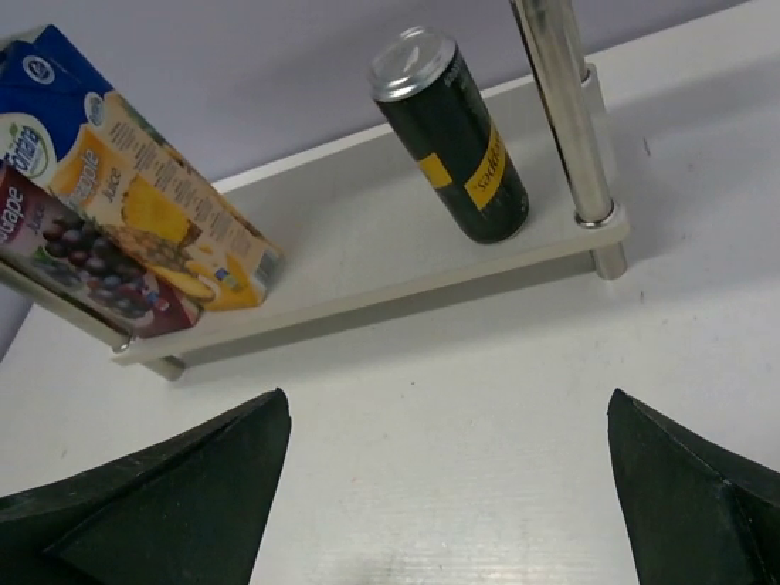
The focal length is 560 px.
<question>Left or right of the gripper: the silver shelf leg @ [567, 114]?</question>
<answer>right</answer>
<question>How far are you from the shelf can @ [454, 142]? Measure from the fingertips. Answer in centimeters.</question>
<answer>22.8 cm</answer>
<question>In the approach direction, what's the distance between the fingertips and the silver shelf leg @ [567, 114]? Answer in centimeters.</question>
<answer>22.0 cm</answer>
